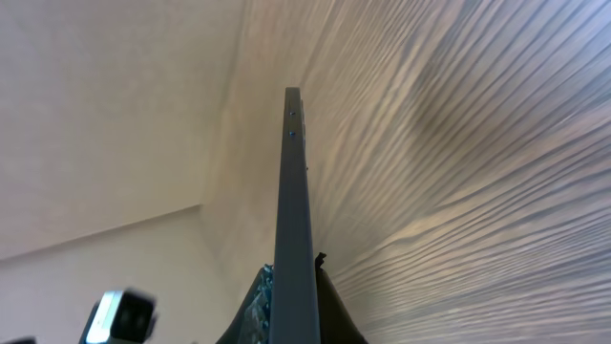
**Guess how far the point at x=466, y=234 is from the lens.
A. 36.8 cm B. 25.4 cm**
B. 25.4 cm

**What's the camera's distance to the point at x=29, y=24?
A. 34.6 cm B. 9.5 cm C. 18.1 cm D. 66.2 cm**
A. 34.6 cm

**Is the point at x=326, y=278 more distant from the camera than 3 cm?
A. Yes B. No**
A. Yes

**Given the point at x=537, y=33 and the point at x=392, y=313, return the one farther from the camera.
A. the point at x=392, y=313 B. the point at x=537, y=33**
A. the point at x=392, y=313

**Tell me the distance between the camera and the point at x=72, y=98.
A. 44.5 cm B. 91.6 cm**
A. 44.5 cm

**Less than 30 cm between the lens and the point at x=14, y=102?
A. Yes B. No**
B. No

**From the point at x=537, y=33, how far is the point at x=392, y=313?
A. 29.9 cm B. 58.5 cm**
A. 29.9 cm

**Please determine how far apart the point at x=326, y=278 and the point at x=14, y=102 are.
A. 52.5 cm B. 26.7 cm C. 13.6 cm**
A. 52.5 cm

